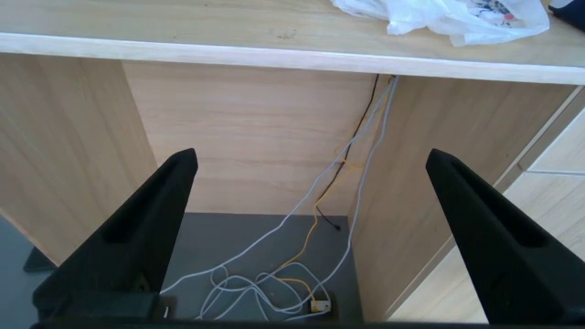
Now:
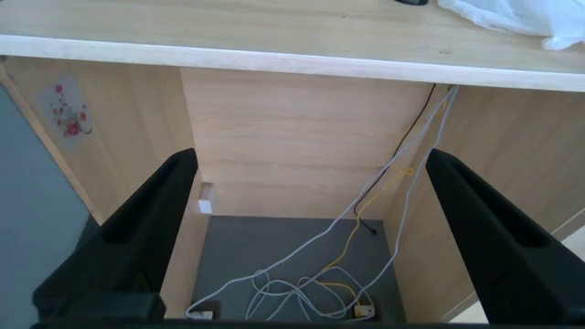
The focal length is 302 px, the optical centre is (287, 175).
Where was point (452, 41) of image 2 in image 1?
[291, 26]
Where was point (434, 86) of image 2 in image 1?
[377, 78]
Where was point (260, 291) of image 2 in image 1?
[217, 287]
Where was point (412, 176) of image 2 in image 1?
[363, 171]
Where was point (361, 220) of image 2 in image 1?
[324, 216]
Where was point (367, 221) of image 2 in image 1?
[331, 217]
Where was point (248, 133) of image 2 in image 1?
[198, 129]
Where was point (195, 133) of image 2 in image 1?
[147, 130]
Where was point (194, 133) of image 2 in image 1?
[146, 130]
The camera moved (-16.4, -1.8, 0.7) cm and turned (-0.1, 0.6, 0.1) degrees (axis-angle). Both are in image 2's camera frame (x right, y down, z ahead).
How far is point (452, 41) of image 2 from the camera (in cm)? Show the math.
Same point in image 1: (291, 26)
Lens distortion: small
Without the rotation = (291, 26) rotated by (0.1, -0.6, -0.1) degrees = (288, 25)
Disparity in x = 288 − 452 = -164 px
Pixels from centre = 288 − 287 = 1 px
Depth = (focal length × move right − pixels from centre × move ahead) / disparity = (302 × (-16.4) − 1 × 0.7) / (-164) = (-4952.8 − 0.7) / (-164) = -4953.5 / (-164) = 30.2 cm
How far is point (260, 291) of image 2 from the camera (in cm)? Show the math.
Same point in image 1: (217, 287)
Lens distortion: small
Without the rotation = (217, 287) rotated by (0.1, -0.6, -0.1) degrees = (214, 287)
Disparity in x = 214 − 260 = -46 px
Pixels from centre = 214 − 287 = -73 px
Depth = (focal length × move right − pixels from centre × move ahead) / disparity = (302 × (-16.4) − (-73) × 0.7) / (-46) = (-4952.8 − (-51.1)) / (-46) = -4901.7 / (-46) = 106.6 cm
